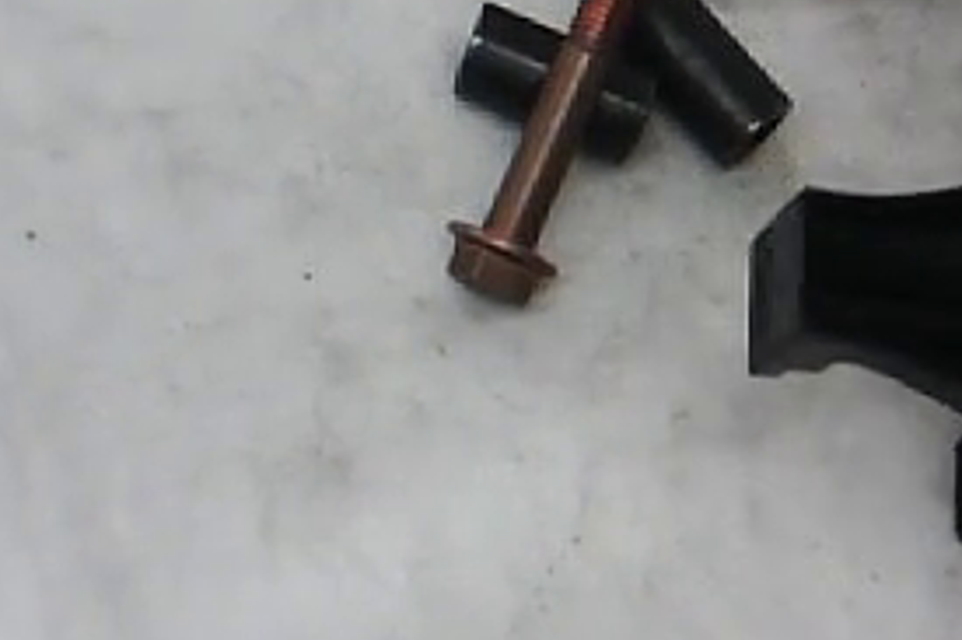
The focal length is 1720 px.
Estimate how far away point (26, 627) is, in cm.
26.4
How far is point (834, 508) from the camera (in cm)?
31.3
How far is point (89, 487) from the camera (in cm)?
27.3
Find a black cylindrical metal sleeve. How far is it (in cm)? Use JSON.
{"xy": [718, 92], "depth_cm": 31.3}
